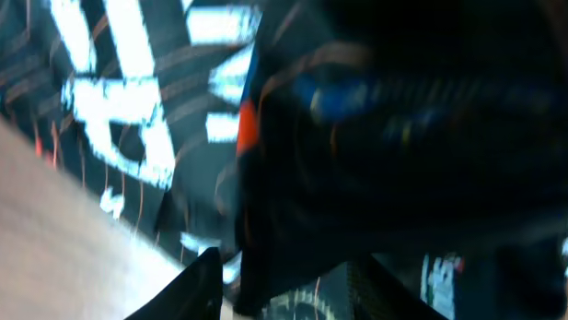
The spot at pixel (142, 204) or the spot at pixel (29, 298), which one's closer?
the spot at pixel (142, 204)
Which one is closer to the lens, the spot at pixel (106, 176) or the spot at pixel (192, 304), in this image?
the spot at pixel (192, 304)
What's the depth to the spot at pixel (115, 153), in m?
around 0.127 metres
